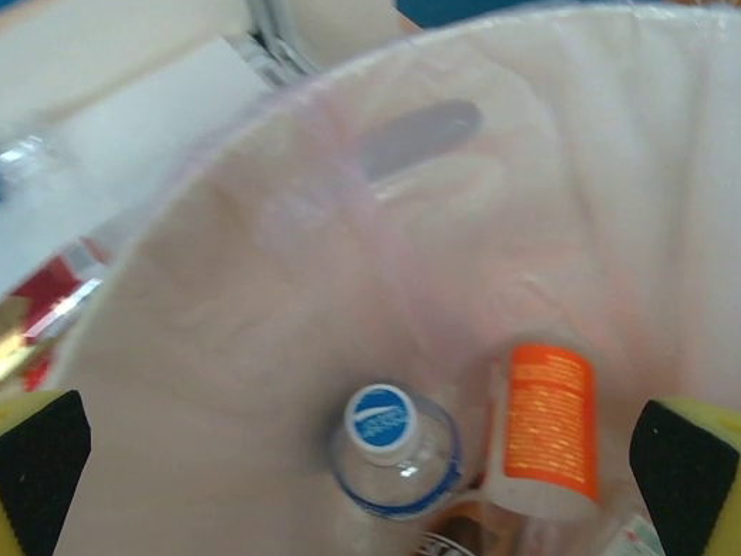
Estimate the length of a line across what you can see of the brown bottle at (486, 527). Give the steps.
Real size ≈ 4.9 cm
Opposite edges: (430, 527), (521, 527)
Apparent size = 521 - 430 = 91 px
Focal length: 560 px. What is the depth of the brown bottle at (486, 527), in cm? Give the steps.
Depth = focal length · real size / apparent size = 560 · 4.9 / 91 = 30.2 cm
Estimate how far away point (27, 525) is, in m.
0.080
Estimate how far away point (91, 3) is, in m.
0.543
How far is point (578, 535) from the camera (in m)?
0.294
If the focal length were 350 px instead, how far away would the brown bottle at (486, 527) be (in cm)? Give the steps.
Depth = focal length · real size / apparent size = 350 · 4.9 / 91 = 18.8 cm
